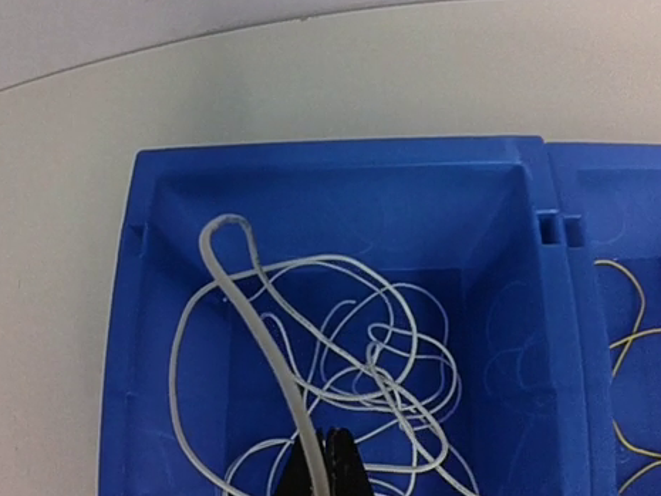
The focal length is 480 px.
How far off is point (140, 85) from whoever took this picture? Approximately 32 cm.
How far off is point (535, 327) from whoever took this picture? Approximately 15 cm.
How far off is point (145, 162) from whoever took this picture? Approximately 17 cm.
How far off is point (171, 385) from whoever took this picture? Approximately 17 cm.
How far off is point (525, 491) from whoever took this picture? Approximately 15 cm.
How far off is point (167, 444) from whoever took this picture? Approximately 16 cm.
